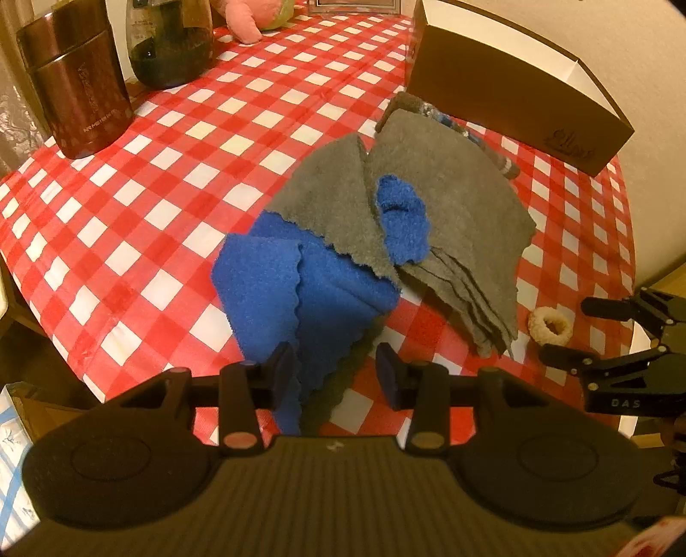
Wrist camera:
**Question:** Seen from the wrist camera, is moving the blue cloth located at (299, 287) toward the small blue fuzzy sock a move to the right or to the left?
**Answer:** right

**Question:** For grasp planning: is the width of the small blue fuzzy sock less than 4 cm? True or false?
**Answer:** true

